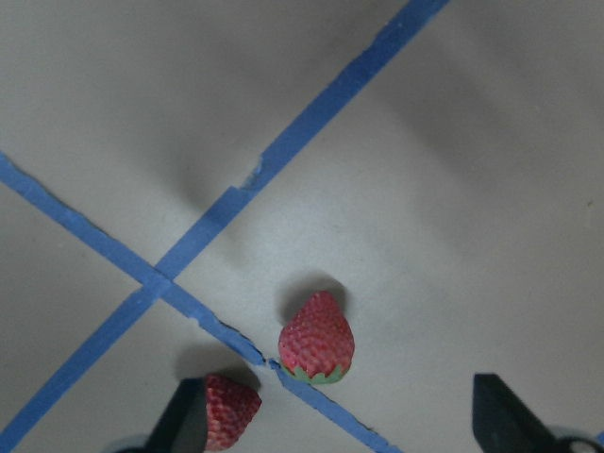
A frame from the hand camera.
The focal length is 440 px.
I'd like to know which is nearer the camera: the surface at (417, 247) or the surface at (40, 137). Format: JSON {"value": "surface at (40, 137)"}
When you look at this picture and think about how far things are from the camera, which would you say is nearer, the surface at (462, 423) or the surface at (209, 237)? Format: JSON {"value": "surface at (209, 237)"}
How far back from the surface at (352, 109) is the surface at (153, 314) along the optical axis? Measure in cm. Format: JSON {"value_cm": 2.9}
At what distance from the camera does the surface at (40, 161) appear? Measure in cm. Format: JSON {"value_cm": 16.2}
